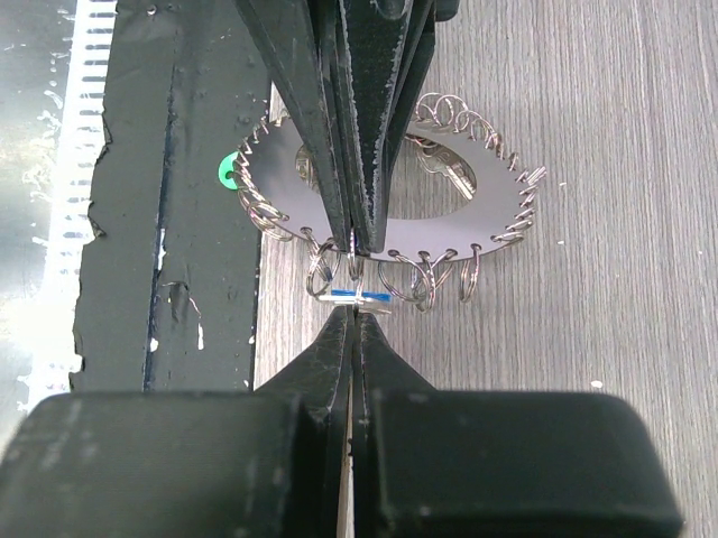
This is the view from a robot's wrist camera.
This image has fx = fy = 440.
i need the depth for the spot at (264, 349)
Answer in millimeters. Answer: 247mm
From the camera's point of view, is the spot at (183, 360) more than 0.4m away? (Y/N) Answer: N
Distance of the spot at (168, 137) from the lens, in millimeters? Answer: 263mm
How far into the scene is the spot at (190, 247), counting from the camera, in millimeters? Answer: 255mm
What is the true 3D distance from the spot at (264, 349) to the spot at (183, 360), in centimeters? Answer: 4.7cm
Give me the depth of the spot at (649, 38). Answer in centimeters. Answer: 26.3cm
